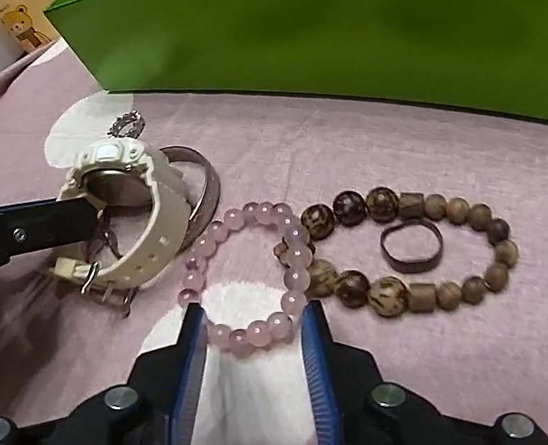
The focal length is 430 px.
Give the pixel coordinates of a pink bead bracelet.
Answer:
(254, 332)

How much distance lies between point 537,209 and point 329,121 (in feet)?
0.307

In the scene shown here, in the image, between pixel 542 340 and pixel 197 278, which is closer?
pixel 542 340

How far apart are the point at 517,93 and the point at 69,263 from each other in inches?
7.27

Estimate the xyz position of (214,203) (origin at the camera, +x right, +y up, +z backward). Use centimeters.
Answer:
(-2.4, 0.8, -17.7)

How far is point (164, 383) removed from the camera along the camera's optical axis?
8.6 cm

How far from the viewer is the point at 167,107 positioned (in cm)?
23.0

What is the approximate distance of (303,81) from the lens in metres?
0.185

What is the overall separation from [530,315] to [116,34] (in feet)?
0.744

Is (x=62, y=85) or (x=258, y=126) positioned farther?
(x=62, y=85)

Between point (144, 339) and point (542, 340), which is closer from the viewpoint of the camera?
point (542, 340)

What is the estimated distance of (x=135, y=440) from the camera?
70 mm

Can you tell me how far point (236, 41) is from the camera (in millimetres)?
179

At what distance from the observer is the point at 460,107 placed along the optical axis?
0.161 m

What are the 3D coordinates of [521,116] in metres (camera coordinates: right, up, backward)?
(0.099, 0.041, -0.148)

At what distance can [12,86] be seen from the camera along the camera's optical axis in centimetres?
35.8

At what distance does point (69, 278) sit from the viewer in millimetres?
155

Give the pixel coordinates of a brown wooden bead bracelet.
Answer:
(431, 293)

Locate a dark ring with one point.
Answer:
(410, 247)

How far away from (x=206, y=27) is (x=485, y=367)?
0.171 m
